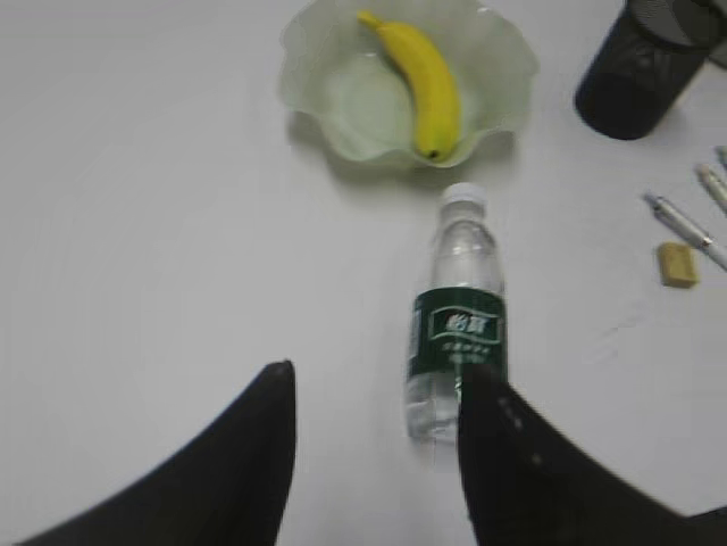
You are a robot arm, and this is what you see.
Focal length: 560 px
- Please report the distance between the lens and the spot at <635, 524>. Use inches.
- 2.5 inches
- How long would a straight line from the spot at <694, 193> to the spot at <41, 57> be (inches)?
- 22.4 inches
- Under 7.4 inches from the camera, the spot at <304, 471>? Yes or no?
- no
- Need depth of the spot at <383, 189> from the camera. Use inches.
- 17.3 inches
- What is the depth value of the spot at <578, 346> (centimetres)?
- 38.4 centimetres
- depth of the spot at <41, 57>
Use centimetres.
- 49.1 centimetres
